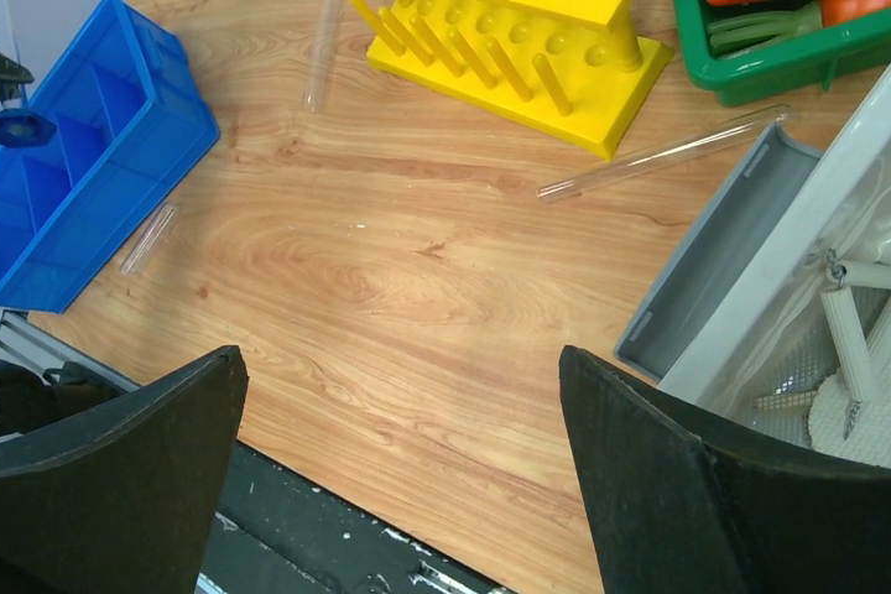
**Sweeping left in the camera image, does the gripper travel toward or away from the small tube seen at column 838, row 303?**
away from

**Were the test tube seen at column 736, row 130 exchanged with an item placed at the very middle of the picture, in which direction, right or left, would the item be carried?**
right

